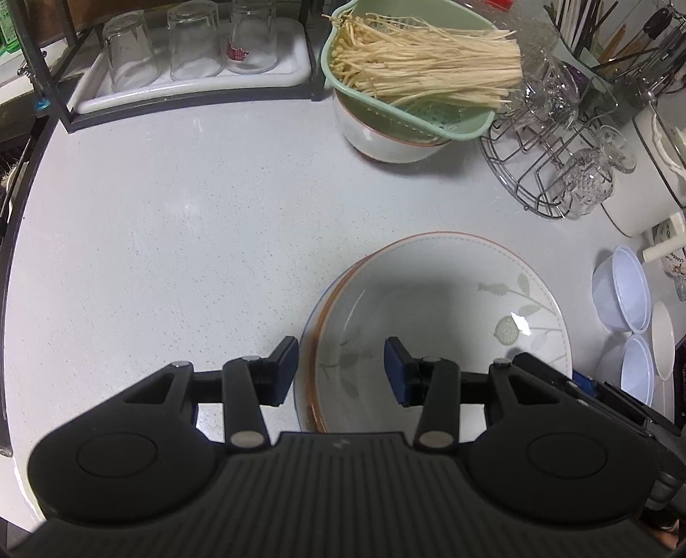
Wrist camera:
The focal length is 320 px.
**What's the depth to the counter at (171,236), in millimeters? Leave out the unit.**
227

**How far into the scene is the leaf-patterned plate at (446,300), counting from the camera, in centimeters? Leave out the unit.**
23.1

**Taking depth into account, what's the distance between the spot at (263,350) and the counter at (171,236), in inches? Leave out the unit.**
4.5

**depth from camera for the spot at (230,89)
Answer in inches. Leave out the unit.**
10.6

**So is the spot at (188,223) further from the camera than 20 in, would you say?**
no

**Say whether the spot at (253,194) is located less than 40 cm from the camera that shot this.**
yes

